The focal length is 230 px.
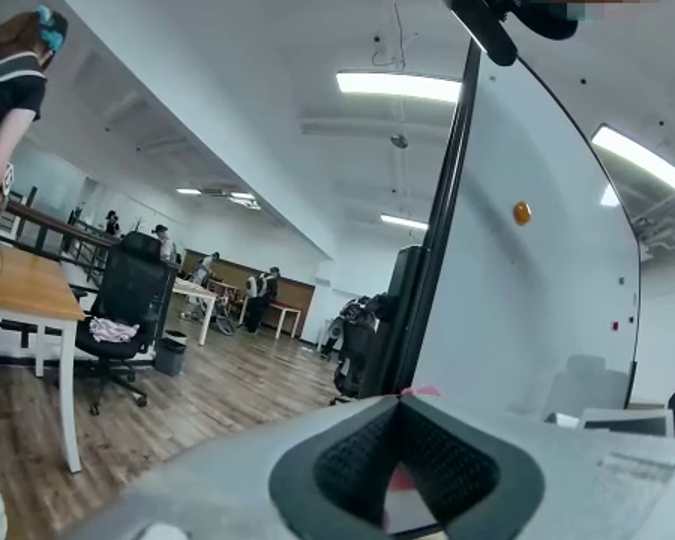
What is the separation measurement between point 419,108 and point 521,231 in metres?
2.628

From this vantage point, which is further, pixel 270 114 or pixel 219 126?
pixel 270 114

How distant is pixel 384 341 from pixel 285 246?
16.477ft

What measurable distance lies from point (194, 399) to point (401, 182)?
12.136ft

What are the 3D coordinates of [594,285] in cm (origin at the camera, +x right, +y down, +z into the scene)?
(53.8, 2.9, 29.1)

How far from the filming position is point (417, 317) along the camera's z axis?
7.11 inches

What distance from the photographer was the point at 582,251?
0.281 m

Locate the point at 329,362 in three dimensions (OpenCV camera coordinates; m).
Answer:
(-0.181, 1.604, 3.837)

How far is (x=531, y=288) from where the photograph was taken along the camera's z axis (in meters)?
0.229

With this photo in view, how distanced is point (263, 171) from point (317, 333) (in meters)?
3.122

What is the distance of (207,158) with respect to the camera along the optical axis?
227.7cm

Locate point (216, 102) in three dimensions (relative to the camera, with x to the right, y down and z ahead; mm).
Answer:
(-1274, -1641, 1950)

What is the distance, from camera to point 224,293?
17.341ft

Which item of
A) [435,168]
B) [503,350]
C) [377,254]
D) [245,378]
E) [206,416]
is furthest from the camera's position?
[377,254]

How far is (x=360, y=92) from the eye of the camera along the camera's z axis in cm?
159.3

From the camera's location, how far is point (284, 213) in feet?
10.940

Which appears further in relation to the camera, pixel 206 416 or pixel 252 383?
pixel 252 383

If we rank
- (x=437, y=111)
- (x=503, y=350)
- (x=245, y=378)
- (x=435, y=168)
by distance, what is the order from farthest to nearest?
(x=435, y=168) > (x=245, y=378) > (x=437, y=111) > (x=503, y=350)

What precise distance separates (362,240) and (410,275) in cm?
448.2

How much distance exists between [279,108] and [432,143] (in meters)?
1.999

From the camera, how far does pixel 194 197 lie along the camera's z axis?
550.3 centimetres

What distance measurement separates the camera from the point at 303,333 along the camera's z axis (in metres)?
4.659

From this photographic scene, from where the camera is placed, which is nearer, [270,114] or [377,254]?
[270,114]
